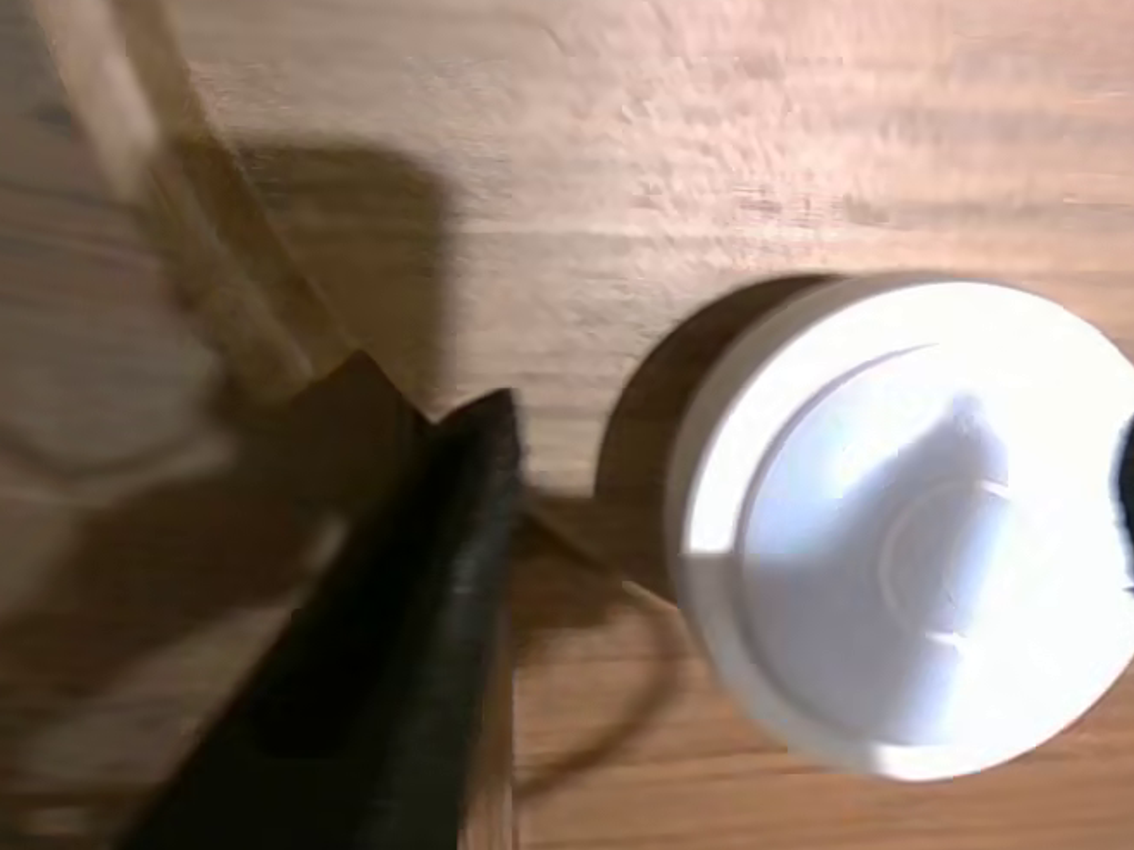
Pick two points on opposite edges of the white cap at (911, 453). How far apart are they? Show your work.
Physical span ≈ 7.5 cm
Edge pixels: (899, 777), (918, 278)
Span in the image = √((918 − 899)² + (777 − 278)²) = 499 px
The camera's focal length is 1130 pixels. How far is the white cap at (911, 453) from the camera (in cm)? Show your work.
Depth = focal length × physical span ÷ span in the image = 1130 × 7.5 ÷ 499 = 17.0 cm
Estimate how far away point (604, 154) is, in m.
0.212
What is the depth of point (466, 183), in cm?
20.8
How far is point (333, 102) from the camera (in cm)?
19.9
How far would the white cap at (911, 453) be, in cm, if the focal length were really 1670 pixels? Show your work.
Depth = focal length × physical span ÷ span in the image = 1670 × 7.5 ÷ 499 = 25.1 cm
